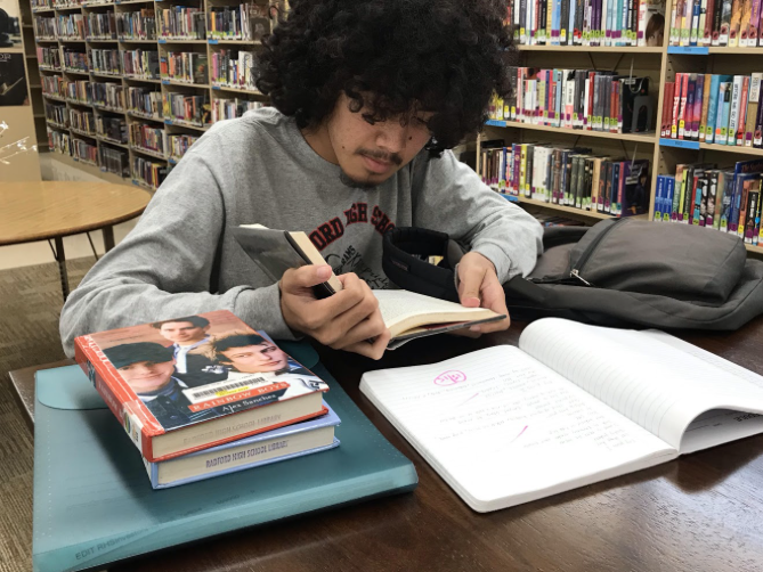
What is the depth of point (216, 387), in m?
0.65
